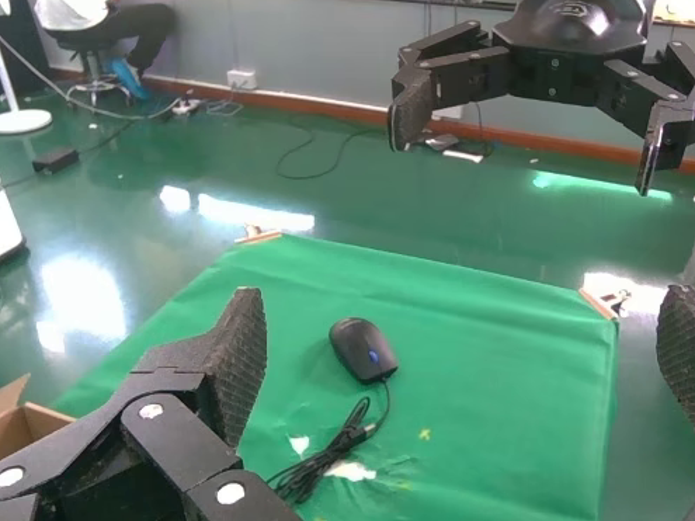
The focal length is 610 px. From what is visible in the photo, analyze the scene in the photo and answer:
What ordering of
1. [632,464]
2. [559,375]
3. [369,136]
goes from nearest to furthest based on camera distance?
1. [559,375]
2. [632,464]
3. [369,136]

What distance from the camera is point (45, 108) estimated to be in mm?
3808

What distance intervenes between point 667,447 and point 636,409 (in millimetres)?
142

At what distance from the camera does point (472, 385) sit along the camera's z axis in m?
0.695

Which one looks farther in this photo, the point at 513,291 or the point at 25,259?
the point at 25,259

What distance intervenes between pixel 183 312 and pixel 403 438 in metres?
0.357

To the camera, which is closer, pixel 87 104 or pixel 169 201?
pixel 169 201

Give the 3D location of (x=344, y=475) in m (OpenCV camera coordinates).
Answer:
(-0.002, 0.212, 0.601)

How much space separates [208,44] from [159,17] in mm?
321

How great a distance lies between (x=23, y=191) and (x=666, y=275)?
271.6 centimetres

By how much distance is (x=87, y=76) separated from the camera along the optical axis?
4.039 metres

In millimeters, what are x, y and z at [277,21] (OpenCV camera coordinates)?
(-380, -1334, 3512)

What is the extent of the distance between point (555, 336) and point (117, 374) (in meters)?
0.534

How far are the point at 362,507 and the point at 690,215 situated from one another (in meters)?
2.451

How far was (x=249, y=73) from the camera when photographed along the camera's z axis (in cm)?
377.6

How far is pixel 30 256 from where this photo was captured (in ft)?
7.919

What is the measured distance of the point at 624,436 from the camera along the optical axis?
1.552 meters

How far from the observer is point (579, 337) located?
2.477 feet

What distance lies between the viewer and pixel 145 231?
255.2cm

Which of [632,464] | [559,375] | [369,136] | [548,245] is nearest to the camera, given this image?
[559,375]

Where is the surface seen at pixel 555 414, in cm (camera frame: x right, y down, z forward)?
(23.0, 17.1, 65.0)

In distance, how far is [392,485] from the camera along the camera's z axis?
0.586 meters

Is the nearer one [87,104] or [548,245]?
[548,245]
